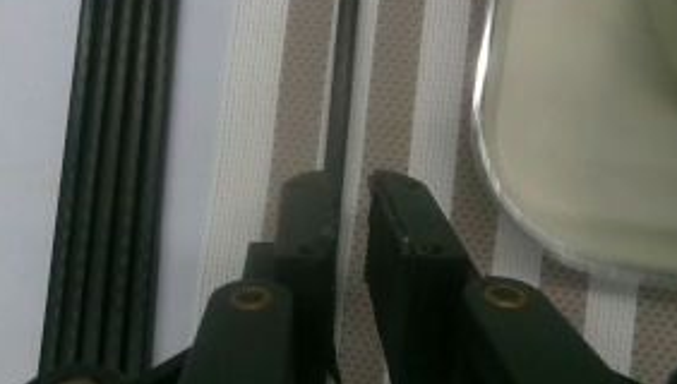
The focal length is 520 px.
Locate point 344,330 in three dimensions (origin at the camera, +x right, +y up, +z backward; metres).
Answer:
(0.001, -0.034, -0.130)

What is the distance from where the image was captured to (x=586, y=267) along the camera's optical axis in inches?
4.90

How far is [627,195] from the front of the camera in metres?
0.127

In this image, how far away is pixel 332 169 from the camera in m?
0.131

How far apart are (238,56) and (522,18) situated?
0.071m

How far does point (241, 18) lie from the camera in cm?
13.2

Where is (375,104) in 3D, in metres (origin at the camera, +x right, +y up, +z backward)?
(0.009, 0.022, -0.131)

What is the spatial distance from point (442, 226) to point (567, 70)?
7.0cm

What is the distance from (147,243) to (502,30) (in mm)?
103

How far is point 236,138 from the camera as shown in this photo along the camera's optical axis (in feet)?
0.431

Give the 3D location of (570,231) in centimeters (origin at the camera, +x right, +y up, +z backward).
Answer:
(5.4, -0.9, -12.6)

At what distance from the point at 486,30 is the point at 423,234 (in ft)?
0.238

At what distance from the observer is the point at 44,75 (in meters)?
0.133

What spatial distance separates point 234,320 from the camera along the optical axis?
65mm

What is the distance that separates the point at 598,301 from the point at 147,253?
0.362 feet

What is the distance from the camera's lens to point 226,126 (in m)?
0.132

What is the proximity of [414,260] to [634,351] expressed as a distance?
0.276 ft

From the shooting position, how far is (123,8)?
0.429 ft

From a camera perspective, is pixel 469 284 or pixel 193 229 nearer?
pixel 469 284

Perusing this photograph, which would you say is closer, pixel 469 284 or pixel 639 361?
pixel 469 284
